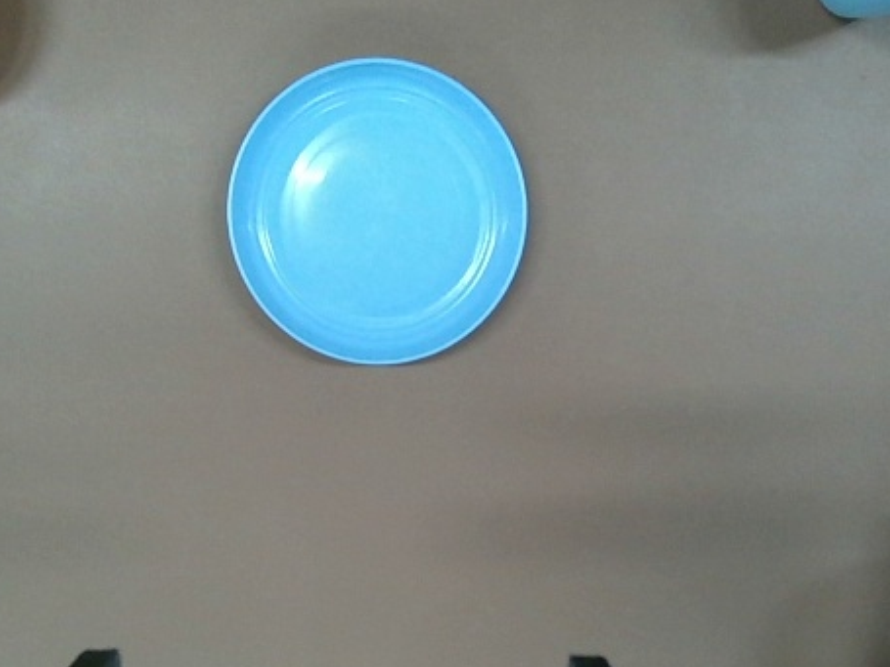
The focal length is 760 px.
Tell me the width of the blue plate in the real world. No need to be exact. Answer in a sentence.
I'd say 198 millimeters.
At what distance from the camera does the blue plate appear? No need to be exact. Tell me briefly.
Roughly 512 millimeters.
